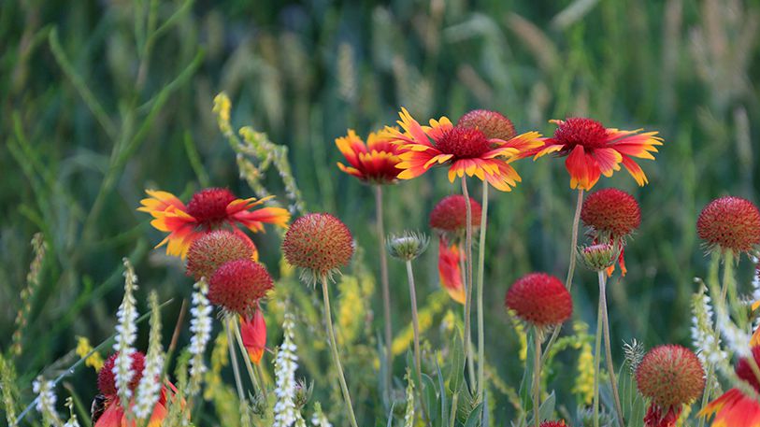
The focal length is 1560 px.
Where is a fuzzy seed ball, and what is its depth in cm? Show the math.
Position in the image: (216, 251)
Opposite edges: (186, 264), (250, 239)
Size in pixels = sqrt((250 - 186)^2 + (264 - 239)^2) = 69 px
True size ≈ 2.9 cm
Depth = focal length * true size / size in pixels = 1560 * 2.9 / 69 = 65.6 cm
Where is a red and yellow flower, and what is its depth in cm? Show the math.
Position in the image: (459, 150)
Opposite edges: (392, 138), (541, 145)
Size in pixels = sqrt((541 - 392)^2 + (145 - 138)^2) = 149 px
True size ≈ 6.3 cm
Depth = focal length * true size / size in pixels = 1560 * 6.3 / 149 = 66.0 cm
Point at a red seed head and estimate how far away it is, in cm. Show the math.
Position in the image: (318, 243)
Opposite edges: (282, 240), (351, 246)
Size in pixels = sqrt((351 - 282)^2 + (246 - 240)^2) = 69 px
True size ≈ 2.8 cm
Depth = focal length * true size / size in pixels = 1560 * 2.8 / 69 = 63.3 cm
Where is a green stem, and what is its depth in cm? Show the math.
Position in the image: (481, 279)
Opposite edges: (481, 184), (481, 398)
Size in pixels = 398 - 184 = 214 px
True size ≈ 9.2 cm
Depth = focal length * true size / size in pixels = 1560 * 9.2 / 214 = 67.1 cm
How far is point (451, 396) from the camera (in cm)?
70.7
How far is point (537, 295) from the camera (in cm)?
59.4
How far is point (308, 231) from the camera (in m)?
0.634
